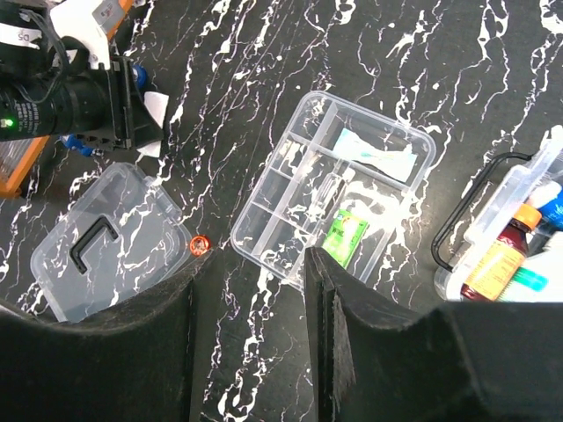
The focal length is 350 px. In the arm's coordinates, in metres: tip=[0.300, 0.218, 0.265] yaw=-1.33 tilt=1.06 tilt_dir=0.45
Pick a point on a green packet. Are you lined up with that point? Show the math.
Green packet: at (345, 236)
Spot straight below the gripper: (345, 260)
Offset right in the picture ≈ 0.003 m
Offset up in the picture ≈ 0.025 m
Picture right, in the arm's axes = (cos(yaw), sin(yaw)) = (cos(-1.33), sin(-1.33)) = (0.238, -0.971)
Picture up, in the arm's axes = (-sin(yaw), cos(yaw)) = (0.971, 0.238)
Move = offset right × picture right + offset up × picture up = 0.003 × (0.238, -0.971) + 0.025 × (0.971, 0.238) = (0.025, 0.003) m
Target = tip + move = (0.300, 0.218) + (0.025, 0.003) = (0.325, 0.221) m
Distance to move = √(0.025² + 0.003²) = 0.025 m
Lined up (within 0.02 m)? 0.025 ≥ 0.02, so no
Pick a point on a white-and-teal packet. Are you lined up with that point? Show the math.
White-and-teal packet: at (374, 154)
Spot straight below the gripper: (345, 260)
Offset right in the picture ≈ 0.034 m
Offset up in the picture ≈ 0.115 m
Picture right, in the arm's axes = (cos(yaw), sin(yaw)) = (cos(-1.33), sin(-1.33)) = (0.238, -0.971)
Picture up, in the arm's axes = (-sin(yaw), cos(yaw)) = (0.971, 0.238)
Move = offset right × picture right + offset up × picture up = 0.034 × (0.238, -0.971) + 0.115 × (0.971, 0.238) = (0.120, -0.006) m
Target = tip + move = (0.300, 0.218) + (0.120, -0.006) = (0.420, 0.212) m
Distance to move = √(0.120² + (-0.006)²) = 0.120 m
Lined up (within 0.02 m)? 0.120 ≥ 0.02, so no
